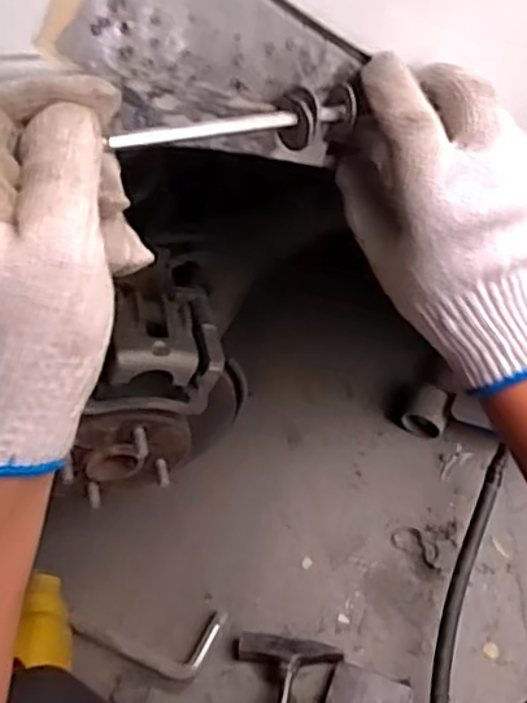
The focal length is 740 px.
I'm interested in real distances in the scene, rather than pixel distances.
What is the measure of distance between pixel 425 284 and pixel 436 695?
653 millimetres

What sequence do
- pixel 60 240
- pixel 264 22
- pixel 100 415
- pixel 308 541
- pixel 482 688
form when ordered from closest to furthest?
pixel 60 240, pixel 264 22, pixel 100 415, pixel 482 688, pixel 308 541

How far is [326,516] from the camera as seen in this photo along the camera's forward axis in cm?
99.9

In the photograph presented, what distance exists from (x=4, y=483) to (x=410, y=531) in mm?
776

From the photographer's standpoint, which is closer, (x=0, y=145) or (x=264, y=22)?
(x=0, y=145)

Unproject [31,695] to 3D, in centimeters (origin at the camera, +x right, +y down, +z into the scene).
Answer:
(-18.1, 27.0, 62.5)

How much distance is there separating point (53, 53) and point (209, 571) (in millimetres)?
789

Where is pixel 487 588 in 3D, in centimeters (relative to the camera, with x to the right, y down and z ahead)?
(28.1, 29.5, 92.6)

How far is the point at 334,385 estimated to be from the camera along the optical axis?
3.586 ft

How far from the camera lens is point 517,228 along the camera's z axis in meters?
0.320

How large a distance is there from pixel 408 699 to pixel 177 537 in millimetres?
343

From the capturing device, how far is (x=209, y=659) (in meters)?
0.917

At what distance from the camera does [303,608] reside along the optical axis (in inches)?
37.27

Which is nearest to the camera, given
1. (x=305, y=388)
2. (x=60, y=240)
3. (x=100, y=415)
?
(x=60, y=240)

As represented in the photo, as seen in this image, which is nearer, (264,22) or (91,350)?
(91,350)

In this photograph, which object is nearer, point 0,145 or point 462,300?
point 0,145

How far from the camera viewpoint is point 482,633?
2.973ft

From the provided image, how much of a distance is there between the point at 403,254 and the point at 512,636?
28.52 inches

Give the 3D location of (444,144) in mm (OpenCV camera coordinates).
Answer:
(80, -91, 313)

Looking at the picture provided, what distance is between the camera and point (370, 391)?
1067 mm

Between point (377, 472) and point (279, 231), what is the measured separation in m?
0.368

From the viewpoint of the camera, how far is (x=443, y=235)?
31.4cm

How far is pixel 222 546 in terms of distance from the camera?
0.990 metres
